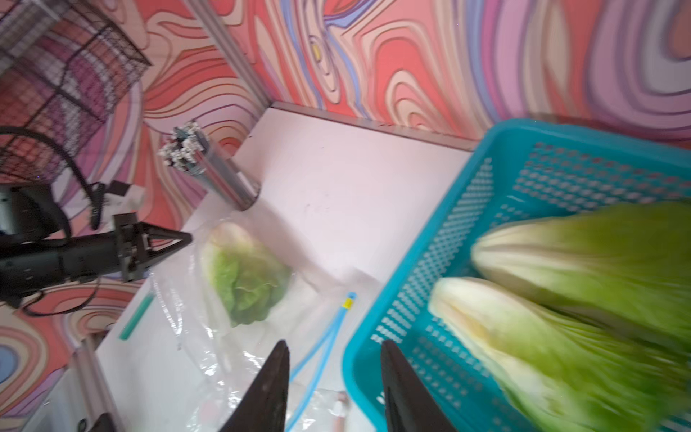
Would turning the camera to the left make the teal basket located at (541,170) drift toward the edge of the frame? yes
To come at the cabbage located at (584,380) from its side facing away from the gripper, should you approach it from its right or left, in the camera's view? right
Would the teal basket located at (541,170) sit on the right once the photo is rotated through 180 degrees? no
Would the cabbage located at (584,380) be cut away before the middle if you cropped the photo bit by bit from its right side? yes
